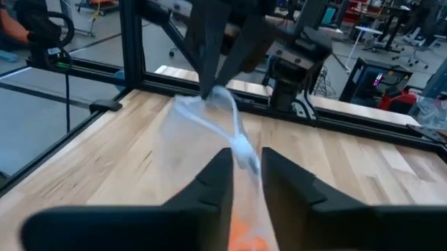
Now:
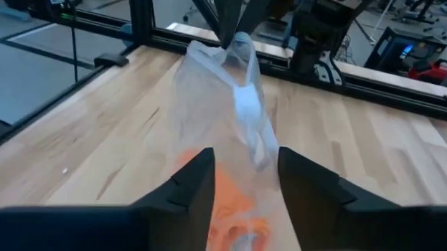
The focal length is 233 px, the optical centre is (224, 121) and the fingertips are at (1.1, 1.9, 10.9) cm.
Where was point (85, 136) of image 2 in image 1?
[84, 181]
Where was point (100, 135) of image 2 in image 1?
[97, 179]
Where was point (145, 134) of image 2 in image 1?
[140, 175]
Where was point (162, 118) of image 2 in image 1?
[154, 162]
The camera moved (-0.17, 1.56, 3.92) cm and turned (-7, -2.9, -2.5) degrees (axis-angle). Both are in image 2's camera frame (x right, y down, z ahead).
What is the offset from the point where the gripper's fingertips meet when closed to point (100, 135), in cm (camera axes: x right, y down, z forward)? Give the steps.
Same point in image 1: (97, 179)
Lens distortion: small
Without the rotation = (97, 179) rotated by (7, 2.9, 2.5) degrees = (113, 143)
Shift in x = 113 - 100 = 13 px
Pixels from centre = 113 - 224 = -111 px
Depth = (focal length * move right - pixels from centre * move ahead) / shift = (233 * (-0.17) - (-111) * 3.92) / 13 = (-39.61 - (-435.12)) / 13 = 395.51 / 13 = 30.4 cm
Right of the camera = (x - centre x) * depth / focal length = (100 - 224) * 30.4 / 233 = -16.2 cm
Down from the camera = (y - centre y) * depth / focal length = (135 - 121) * 30.4 / 233 = 1.8 cm
From the fingertips = (right, down, depth) - fingertips = (-16.2, 1.8, 30.4) - (1.1, 1.9, 10.9) = (-17.3, -0.1, 19.5) cm
Between the fingers? no
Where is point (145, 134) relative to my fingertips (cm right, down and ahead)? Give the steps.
Same point in image 1: (140, 175)
Lens distortion: small
Without the rotation = (140, 175) rotated by (7, 2.9, 2.5) degrees = (153, 142)
Shift in x = 153 - 145 = 8 px, too small to triangulate
Depth: about 31.3 cm
Right of the camera = (x - centre x) * depth / focal length = (145 - 224) * 31.3 / 233 = -10.6 cm
Down from the camera = (y - centre y) * depth / focal length = (134 - 121) * 31.3 / 233 = 1.7 cm
From the fingertips = (right, down, depth) - fingertips = (-10.6, 1.7, 31.3) - (1.1, 1.9, 10.9) = (-11.7, -0.2, 20.4) cm
Between the fingers? no
